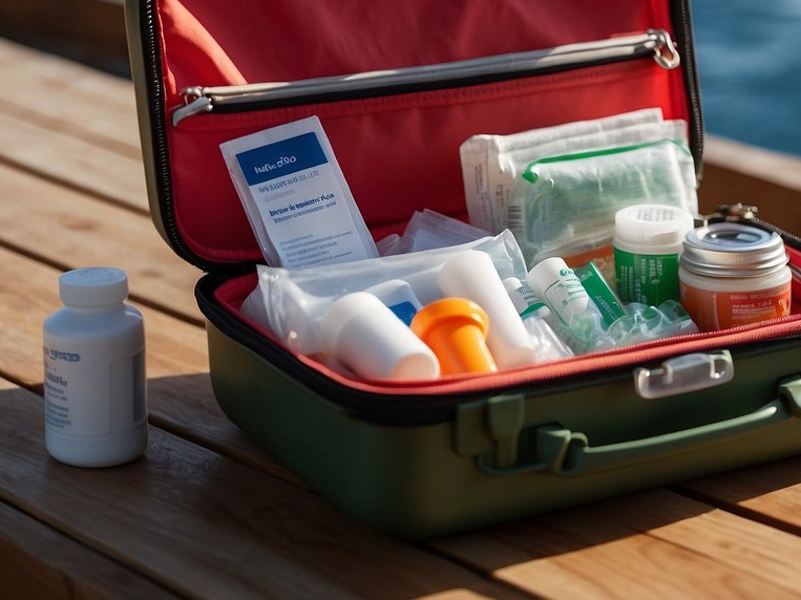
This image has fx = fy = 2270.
To grasp the adhesive bandage package at pixel 297,195, the gripper must open about 51 mm.
The estimated width of the small jar with metal lid at pixel 734,276 is 52 mm.
Going straight from the small jar with metal lid at pixel 734,276 to the clear plastic pouch at pixel 596,194 covers 128 mm.
